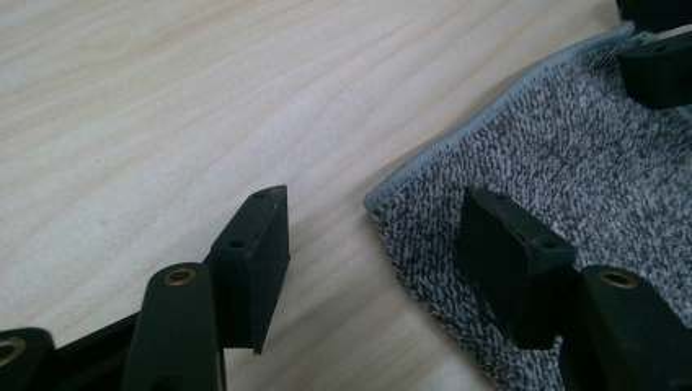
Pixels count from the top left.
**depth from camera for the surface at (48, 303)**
About 10.0 centimeters.

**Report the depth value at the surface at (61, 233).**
About 10.7 centimeters.

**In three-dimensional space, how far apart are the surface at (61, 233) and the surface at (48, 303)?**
About 2.0 centimeters.

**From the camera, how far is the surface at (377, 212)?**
About 10.8 centimeters.

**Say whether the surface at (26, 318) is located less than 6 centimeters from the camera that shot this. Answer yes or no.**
No.

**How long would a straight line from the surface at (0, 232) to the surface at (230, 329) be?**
About 8.8 centimeters.

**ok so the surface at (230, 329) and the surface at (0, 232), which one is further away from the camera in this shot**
The surface at (0, 232).

